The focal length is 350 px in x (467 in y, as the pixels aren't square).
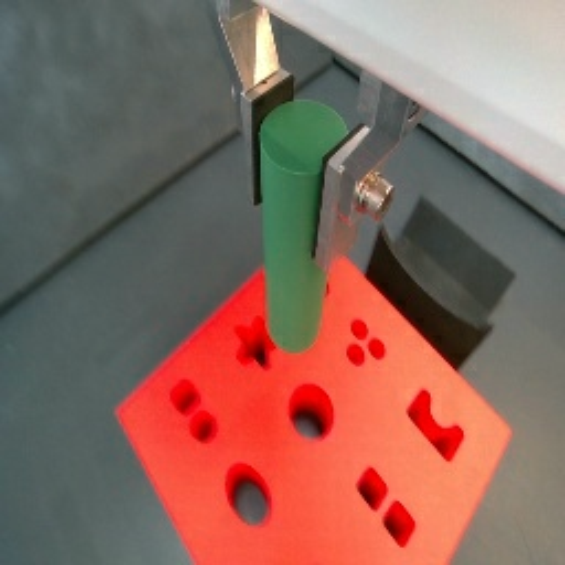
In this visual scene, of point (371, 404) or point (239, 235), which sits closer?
point (371, 404)

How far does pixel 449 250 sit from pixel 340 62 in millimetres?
313

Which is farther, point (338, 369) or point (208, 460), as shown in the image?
point (338, 369)

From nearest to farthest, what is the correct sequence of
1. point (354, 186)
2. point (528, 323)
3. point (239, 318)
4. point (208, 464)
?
point (354, 186)
point (208, 464)
point (239, 318)
point (528, 323)

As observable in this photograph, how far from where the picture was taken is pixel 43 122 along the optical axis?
373 millimetres

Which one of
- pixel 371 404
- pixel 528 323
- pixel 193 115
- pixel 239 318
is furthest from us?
pixel 193 115

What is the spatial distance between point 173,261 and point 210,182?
105mm

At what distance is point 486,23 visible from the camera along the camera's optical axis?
60 millimetres

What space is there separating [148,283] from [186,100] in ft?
0.633

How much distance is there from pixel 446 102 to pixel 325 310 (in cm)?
25.6

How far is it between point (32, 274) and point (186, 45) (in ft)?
0.919

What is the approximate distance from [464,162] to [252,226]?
30.9 centimetres

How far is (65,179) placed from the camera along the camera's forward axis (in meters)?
0.388

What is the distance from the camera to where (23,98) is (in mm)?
362

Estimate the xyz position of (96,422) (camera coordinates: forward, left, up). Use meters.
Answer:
(0.322, 0.169, -0.097)

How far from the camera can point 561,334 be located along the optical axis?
36.9 cm

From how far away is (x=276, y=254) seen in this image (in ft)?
0.472

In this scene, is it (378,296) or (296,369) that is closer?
(296,369)

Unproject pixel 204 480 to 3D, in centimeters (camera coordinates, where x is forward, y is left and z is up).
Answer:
(25.6, 5.3, -10.9)

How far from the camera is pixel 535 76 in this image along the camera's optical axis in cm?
5.8

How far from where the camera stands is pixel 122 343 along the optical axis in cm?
35.7

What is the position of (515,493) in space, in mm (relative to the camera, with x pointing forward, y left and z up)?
(300, -210, -137)

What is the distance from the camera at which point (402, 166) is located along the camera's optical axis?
477 millimetres
